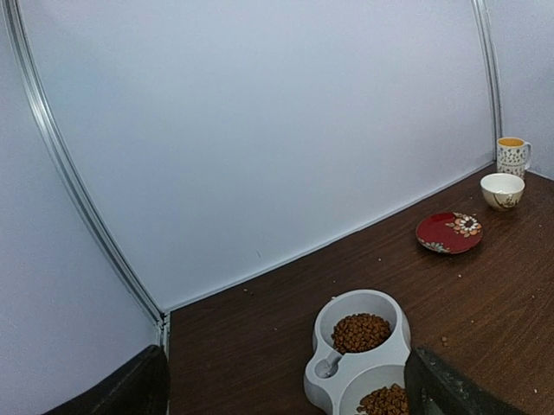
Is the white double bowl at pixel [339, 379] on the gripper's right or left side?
right
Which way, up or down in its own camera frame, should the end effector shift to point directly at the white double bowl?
down
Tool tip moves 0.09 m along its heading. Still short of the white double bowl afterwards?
yes
